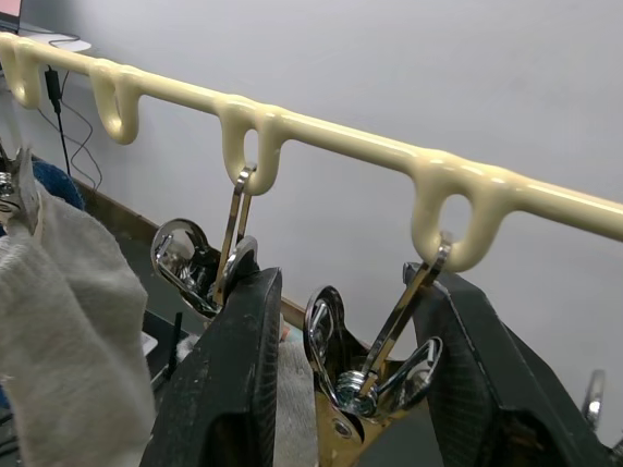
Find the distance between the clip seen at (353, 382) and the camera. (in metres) I'd say 0.084 metres.
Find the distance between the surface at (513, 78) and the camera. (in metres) I'd say 0.682 metres.
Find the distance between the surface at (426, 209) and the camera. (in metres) I'd say 0.079 metres.
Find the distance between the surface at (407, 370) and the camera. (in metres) I'd say 0.078 metres.
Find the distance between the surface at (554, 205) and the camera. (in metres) I'd say 0.069 metres.
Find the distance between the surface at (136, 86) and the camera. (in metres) I'd say 0.101 metres.
